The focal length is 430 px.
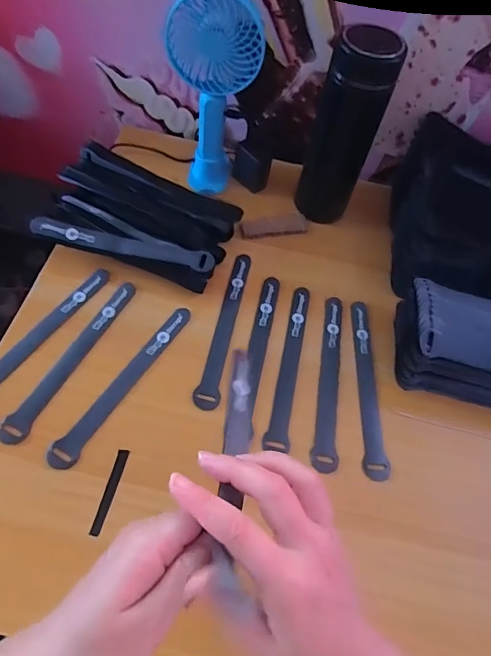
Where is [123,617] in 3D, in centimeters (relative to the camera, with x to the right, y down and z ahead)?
(-6.0, 14.1, 21.2)

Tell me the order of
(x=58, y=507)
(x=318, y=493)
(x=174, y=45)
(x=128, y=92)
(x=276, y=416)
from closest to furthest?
(x=318, y=493) → (x=58, y=507) → (x=276, y=416) → (x=174, y=45) → (x=128, y=92)

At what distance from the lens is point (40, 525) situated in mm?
357

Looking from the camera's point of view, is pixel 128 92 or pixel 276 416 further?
pixel 128 92

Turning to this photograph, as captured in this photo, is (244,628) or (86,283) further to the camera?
(86,283)

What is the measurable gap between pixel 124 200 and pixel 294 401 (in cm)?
30.9

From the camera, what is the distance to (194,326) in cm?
47.8

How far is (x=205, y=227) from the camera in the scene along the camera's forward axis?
52.4 cm

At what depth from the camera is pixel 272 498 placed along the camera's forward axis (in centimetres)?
23.5

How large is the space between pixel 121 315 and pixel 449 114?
505 mm

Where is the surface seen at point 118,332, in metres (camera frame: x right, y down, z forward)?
(-0.135, 0.005, 0.463)

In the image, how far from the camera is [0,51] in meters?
0.629

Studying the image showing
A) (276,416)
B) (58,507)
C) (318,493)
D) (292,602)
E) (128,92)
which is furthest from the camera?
(128,92)

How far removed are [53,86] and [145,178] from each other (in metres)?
0.275

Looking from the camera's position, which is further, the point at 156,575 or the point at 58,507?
the point at 58,507

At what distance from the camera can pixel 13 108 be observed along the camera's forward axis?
2.339 ft

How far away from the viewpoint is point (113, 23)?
0.568 metres

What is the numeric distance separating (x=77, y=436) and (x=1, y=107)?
1.981 ft

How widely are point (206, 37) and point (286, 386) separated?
39.0 cm

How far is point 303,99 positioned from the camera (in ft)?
1.964

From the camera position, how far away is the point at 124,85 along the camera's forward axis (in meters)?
0.639

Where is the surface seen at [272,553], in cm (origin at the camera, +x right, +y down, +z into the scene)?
(1.4, 11.5, 22.2)

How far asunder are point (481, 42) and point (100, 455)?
627mm
